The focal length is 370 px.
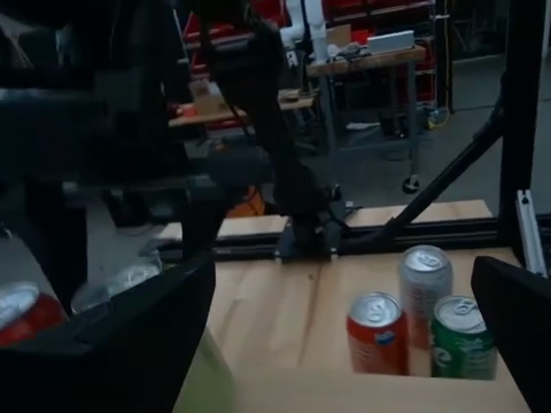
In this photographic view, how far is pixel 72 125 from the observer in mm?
158

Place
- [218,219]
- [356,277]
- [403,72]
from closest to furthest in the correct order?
[218,219], [356,277], [403,72]

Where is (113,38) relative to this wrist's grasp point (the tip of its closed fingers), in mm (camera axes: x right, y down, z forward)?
(-105, -108, 95)

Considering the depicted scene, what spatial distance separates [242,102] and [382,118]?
2903 millimetres

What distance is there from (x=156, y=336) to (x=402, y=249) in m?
0.627

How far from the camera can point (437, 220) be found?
0.688 m

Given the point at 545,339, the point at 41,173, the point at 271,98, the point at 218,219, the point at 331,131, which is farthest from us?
the point at 331,131

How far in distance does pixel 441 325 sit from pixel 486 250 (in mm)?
335

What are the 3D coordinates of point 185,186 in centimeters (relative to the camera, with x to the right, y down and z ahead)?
(-5.2, -1.2, 22.5)

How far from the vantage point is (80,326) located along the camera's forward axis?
0.068 m

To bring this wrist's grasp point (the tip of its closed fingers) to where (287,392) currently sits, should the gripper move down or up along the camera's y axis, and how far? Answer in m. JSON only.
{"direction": "down", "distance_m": 0.124}

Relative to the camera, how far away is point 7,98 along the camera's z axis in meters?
0.156

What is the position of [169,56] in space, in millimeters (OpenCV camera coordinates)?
(-63, -89, 229)

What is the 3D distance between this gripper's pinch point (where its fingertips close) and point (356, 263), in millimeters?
564

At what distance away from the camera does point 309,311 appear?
0.570 meters

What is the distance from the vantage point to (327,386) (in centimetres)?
28.2

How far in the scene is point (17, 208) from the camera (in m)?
0.216

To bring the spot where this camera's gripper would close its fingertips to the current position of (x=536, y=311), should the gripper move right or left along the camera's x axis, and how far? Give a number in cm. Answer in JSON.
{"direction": "right", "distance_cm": 3.6}

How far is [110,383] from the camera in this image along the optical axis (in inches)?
2.51

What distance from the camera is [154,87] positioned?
0.678 feet

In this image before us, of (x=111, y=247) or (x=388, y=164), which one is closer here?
(x=111, y=247)

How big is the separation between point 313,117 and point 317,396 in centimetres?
308.0

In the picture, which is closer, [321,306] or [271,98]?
[271,98]

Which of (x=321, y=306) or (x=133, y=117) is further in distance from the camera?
(x=321, y=306)

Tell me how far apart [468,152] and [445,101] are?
11.833 feet

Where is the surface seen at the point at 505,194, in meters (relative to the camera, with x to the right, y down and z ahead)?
(0.375, -0.020, 0.568)

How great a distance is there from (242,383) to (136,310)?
0.857ft
